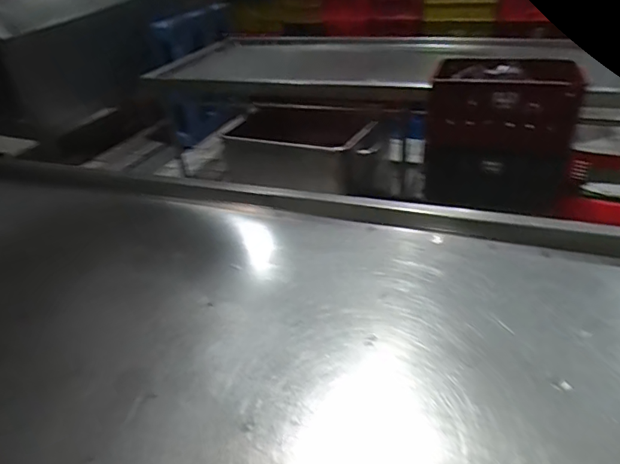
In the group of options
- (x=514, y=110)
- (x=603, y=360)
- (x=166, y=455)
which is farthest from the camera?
(x=514, y=110)

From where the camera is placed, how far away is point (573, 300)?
33.31 inches

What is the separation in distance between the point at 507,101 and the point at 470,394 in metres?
1.20

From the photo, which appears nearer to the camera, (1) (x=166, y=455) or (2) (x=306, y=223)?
(1) (x=166, y=455)

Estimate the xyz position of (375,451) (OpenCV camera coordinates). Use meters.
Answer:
(0.090, 0.302, 0.629)

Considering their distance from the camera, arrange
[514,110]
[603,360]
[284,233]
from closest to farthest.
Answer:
1. [603,360]
2. [284,233]
3. [514,110]

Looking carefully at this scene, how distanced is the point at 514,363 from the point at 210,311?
54.6 cm

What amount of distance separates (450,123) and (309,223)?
81.4 cm

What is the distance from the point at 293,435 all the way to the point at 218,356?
0.622 ft

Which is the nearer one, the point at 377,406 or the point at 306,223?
the point at 377,406

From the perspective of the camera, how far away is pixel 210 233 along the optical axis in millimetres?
1209

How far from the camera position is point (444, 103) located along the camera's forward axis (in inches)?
64.97

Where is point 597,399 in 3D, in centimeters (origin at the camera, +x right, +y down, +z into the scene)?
(42.2, 24.6, 67.0)

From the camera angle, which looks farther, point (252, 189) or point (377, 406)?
point (252, 189)

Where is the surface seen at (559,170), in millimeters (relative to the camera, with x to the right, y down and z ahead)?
(939, -233, 1721)

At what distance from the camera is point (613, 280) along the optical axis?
86.1 cm

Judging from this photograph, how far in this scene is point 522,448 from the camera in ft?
2.03

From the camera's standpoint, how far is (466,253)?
971 mm

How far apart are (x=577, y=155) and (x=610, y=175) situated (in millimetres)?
167

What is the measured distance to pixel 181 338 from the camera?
2.689 ft

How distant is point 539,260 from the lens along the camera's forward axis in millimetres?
939

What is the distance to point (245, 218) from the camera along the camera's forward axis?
1.18m

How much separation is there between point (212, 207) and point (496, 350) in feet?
2.61
